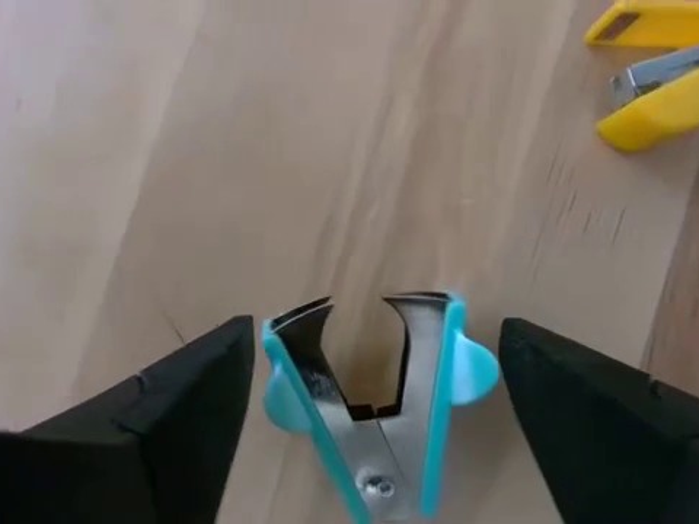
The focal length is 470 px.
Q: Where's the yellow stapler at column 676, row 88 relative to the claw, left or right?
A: Right
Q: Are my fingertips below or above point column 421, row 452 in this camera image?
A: Above
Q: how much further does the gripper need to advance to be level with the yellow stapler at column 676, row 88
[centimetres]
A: 1.6 centimetres
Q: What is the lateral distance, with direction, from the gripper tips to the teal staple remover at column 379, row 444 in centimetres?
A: 0.1 centimetres to the left
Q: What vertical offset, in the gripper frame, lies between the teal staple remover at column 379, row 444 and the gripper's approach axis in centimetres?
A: 1.7 centimetres down
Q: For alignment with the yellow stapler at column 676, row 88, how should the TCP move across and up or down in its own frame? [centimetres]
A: 6.6 centimetres to the right, 5.7 centimetres up
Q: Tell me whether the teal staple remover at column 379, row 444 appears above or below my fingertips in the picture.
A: Below
